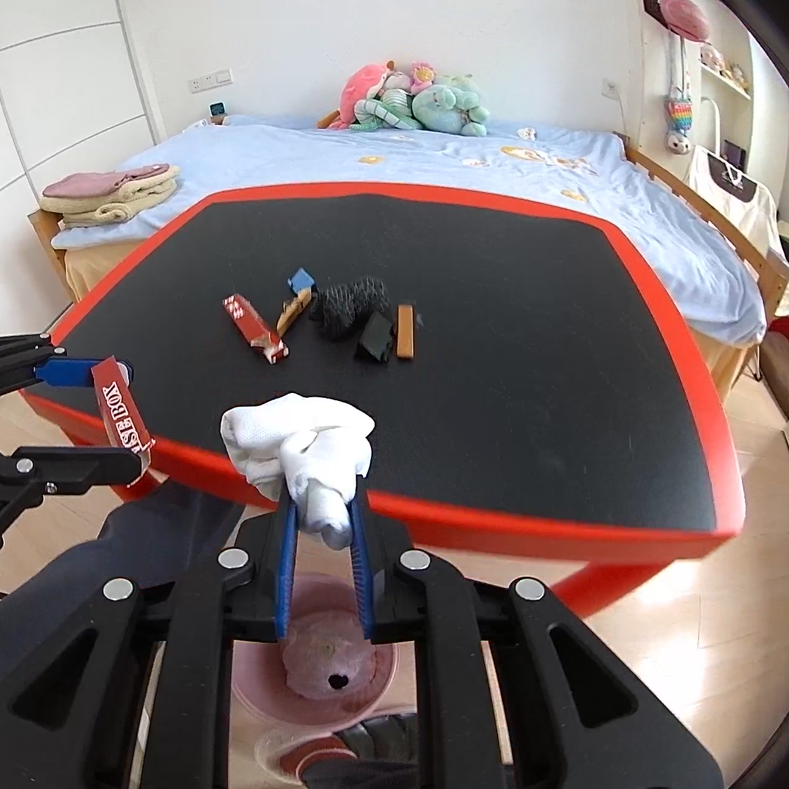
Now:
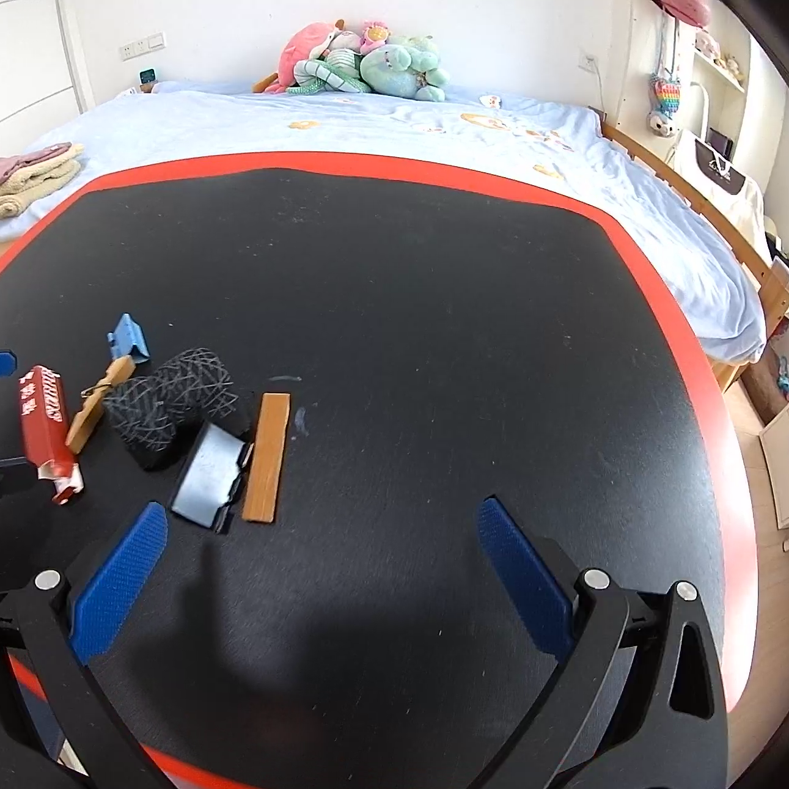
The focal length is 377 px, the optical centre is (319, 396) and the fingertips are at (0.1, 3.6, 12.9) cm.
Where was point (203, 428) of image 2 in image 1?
[372, 315]
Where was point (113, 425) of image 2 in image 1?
[325, 307]
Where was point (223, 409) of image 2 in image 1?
[383, 306]
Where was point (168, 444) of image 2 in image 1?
[351, 323]
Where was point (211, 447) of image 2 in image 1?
[378, 322]
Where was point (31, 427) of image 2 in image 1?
[244, 324]
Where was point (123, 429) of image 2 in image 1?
[332, 308]
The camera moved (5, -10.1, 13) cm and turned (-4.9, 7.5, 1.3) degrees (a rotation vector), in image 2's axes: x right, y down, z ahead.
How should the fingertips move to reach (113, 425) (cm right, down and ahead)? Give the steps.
Same point in image 1: (325, 307)
Lens distortion: too large to triangulate
Estimated depth ≈ 13.3 cm
Right of the camera ≈ -8.1 cm
Down from the camera ≈ 1.1 cm
Offset = (right, down, depth) - fingertips = (-8.1, 1.1, 13.3) - (0.1, 3.6, 12.9) = (-8.2, -2.5, 0.4) cm
Would the fingertips close on that exact spot? no
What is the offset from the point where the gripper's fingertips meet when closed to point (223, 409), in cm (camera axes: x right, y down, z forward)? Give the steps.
Same point in image 1: (383, 306)
Lens distortion: small
With the camera's turn undone = (383, 306) rotated by (4.9, -7.5, -1.3) degrees = (332, 272)
Shift in y = 272 - 409 = -137 px
Pixels from centre = 272 - 396 = -124 px
Depth = (focal length × move down - pixels from centre × move ahead) / shift = (377 × (-10.1) - (-124) × 13) / (-137) = (-3807.7 - (-1612)) / (-137) = -2195.7 / (-137) = 16.0 cm
Right of the camera = (x - centre x) × depth / focal length = (223 - 319) × 16.0 / 377 = -4.1 cm
Down from the camera = (y - centre y) × depth / focal length = (409 - 396) × 16.0 / 377 = 0.6 cm
Offset = (right, down, depth) - fingertips = (-4.1, 0.6, 16.0) - (0.1, 3.6, 12.9) = (-4.2, -3.0, 3.1) cm
Would the fingertips close on that exact spot? no
